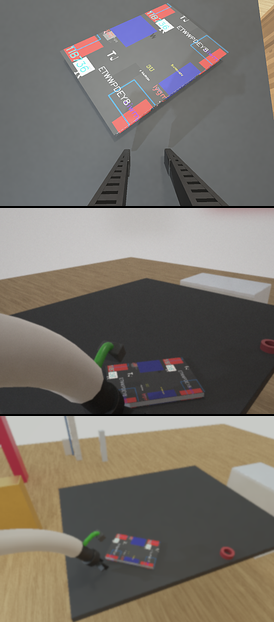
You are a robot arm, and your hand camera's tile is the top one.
What is the book seen at (141, 63)'s position relative to the fingertips, in the tool frame, in cm?
=> 0.4 centimeters to the left, 9.7 centimeters up and 5.5 centimeters forward
